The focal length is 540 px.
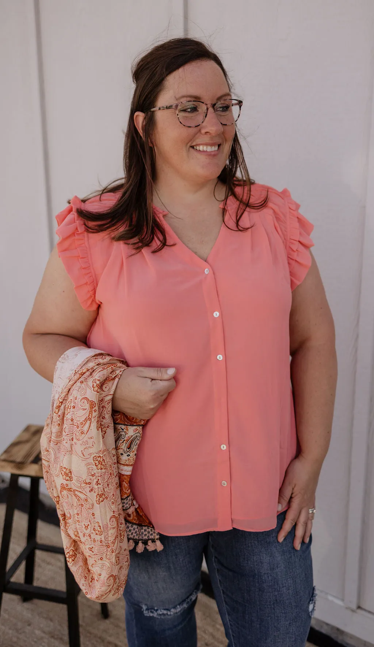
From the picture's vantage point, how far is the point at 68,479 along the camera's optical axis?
118 cm

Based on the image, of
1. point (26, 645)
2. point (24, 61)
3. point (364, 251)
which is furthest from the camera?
point (24, 61)

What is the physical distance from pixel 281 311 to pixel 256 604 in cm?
70

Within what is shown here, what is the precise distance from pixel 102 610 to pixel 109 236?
165 centimetres

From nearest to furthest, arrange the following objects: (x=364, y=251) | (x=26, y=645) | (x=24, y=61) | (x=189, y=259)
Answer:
(x=189, y=259) < (x=364, y=251) < (x=26, y=645) < (x=24, y=61)

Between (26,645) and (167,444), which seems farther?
(26,645)

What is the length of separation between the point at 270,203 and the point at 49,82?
149cm

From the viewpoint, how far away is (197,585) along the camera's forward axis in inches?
56.7

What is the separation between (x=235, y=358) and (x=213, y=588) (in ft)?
2.10

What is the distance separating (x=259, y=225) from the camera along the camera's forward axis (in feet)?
4.26

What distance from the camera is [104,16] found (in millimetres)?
2092

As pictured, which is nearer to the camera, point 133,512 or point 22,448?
point 133,512

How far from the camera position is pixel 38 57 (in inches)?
92.5

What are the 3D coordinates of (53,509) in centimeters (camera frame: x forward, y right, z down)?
(287, -71, 99)

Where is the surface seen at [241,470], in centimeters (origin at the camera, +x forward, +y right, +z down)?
(123, 13, 34)

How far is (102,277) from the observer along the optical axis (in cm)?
123

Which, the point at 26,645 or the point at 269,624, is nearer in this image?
the point at 269,624

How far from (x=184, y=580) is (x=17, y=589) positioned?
97 cm

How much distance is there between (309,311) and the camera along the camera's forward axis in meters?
1.33

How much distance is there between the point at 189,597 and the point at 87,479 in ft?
1.63

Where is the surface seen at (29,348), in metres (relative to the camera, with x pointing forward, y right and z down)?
(1.33, -0.39, 0.06)

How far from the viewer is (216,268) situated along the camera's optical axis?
1.21 meters

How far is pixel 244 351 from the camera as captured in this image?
1.19 meters
